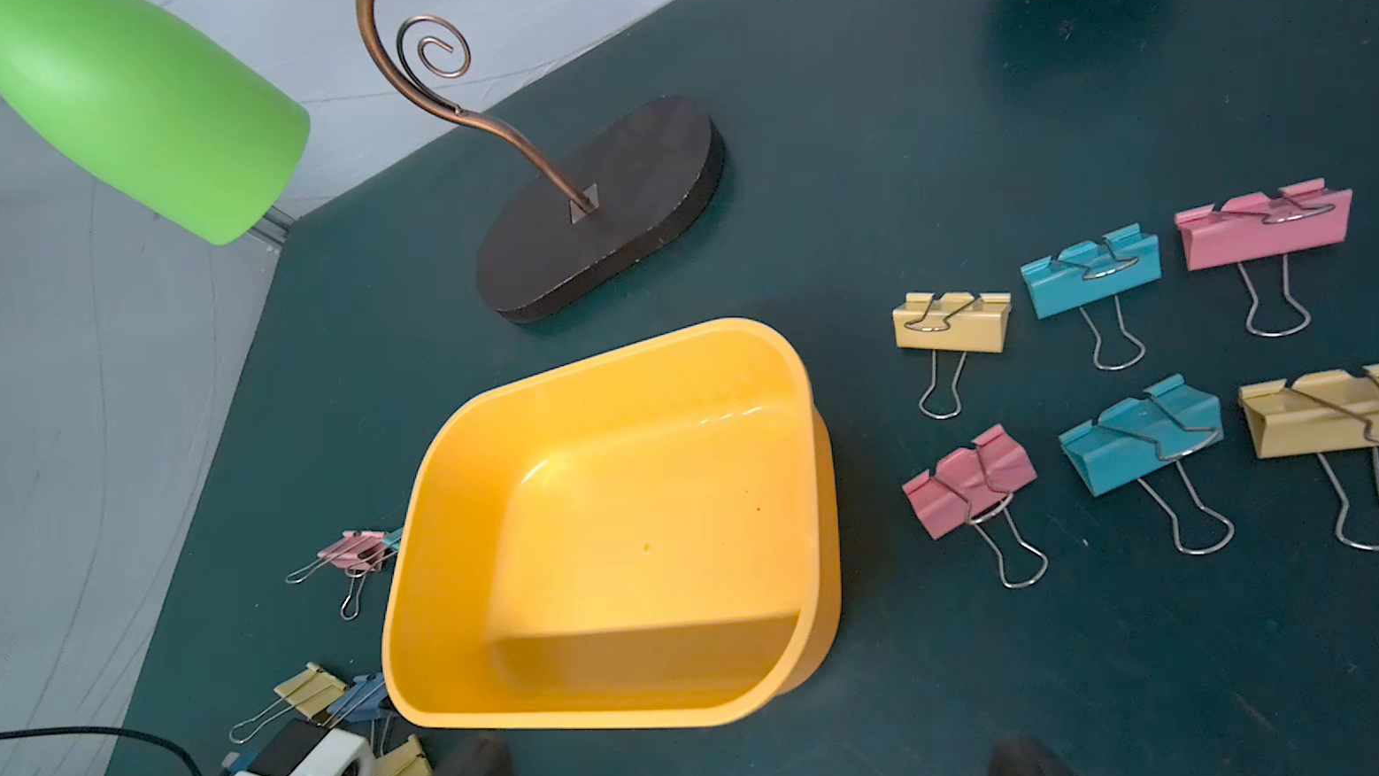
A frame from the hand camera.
the pink clip at (x=1259, y=224) how wide I'd say 2.8 centimeters.
What's the camera depth reading for the pink clip at (x=1259, y=224)? Its depth is about 25.7 centimeters.
What depth does the camera see the pale yellow clip at (x=1295, y=416) at? Close to 22.9 centimeters.
Could you tell me how far apart the pale yellow clip at (x=1295, y=416) and the pink clip at (x=1259, y=224) really are? Close to 8.4 centimeters.
